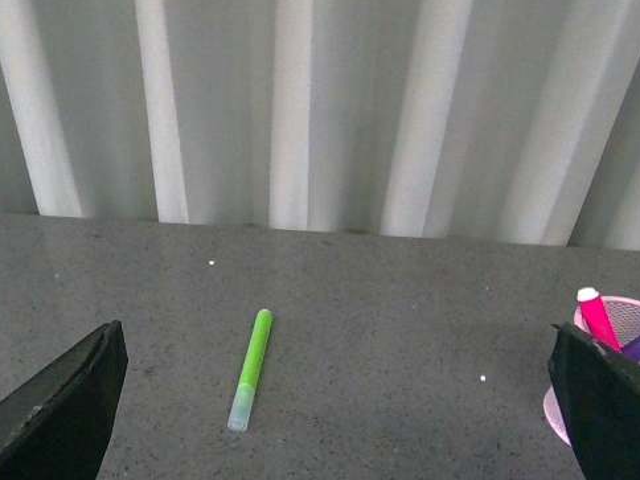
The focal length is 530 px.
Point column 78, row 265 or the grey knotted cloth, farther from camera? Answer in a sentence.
I don't see any grey knotted cloth in this image.
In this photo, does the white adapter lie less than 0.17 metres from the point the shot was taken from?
No white adapter in view, so I can't say.
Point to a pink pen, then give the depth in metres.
column 597, row 318, 0.390 metres
